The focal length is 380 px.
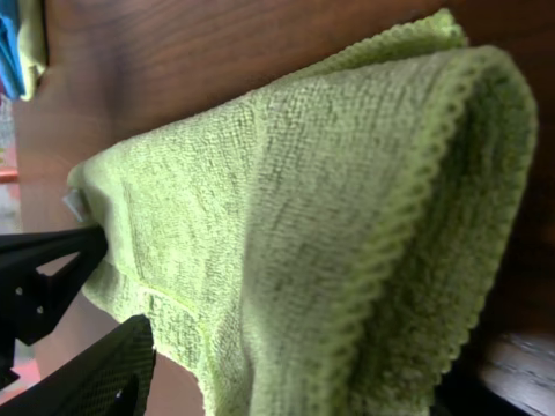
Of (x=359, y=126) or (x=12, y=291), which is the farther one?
(x=12, y=291)

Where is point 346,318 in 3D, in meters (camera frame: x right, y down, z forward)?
(0.011, 0.018, 0.061)

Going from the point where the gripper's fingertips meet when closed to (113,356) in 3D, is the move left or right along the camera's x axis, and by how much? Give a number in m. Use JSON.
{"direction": "left", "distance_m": 0.027}

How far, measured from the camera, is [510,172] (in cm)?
6.4

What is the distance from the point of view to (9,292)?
0.227 metres

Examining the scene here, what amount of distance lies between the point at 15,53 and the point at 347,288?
0.515 m

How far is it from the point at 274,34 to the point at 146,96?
4.30 inches

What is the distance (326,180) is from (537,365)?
0.172 ft

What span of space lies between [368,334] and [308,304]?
0.036 feet

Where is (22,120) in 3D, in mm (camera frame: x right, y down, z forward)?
(-454, -156, 640)

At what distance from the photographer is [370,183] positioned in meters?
0.064

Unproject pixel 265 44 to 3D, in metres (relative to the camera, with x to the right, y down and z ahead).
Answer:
(-0.004, -0.054, 0.123)

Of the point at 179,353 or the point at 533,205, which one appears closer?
the point at 533,205

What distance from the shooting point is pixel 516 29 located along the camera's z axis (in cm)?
7.0

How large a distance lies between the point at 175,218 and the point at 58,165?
0.337 meters

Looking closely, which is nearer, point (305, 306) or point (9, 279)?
point (305, 306)

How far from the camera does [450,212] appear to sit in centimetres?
6.6

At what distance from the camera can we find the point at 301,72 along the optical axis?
10.8 centimetres

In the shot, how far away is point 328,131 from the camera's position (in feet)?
0.238

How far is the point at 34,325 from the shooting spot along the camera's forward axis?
24.3 centimetres

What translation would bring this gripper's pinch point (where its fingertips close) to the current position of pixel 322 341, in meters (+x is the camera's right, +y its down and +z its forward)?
(0.012, -0.012, -0.033)

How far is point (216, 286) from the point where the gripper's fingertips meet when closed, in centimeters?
4.5

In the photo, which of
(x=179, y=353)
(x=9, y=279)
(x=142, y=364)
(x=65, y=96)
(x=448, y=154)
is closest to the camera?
(x=448, y=154)

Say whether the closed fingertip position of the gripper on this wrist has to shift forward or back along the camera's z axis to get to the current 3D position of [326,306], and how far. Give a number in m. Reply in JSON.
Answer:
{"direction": "back", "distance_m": 0.031}

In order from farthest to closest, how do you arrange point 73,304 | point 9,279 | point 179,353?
point 73,304
point 9,279
point 179,353

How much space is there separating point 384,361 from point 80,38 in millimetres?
331

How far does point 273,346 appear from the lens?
0.227ft
